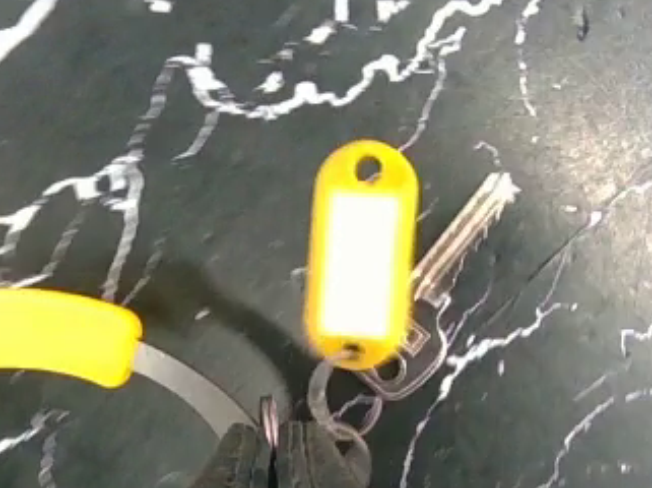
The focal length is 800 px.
width of the yellow-tagged key at (366,186) more than 1 centimeter? Write 1 for yes and 0 for no. 1
Measured from the camera's view, what's the offset of the metal key at (421,356) from the yellow-tagged key at (366,186) in left/right, up/down and forward/back? right by 1.3 centimeters, down by 3.6 centimeters, forward by 0.6 centimeters
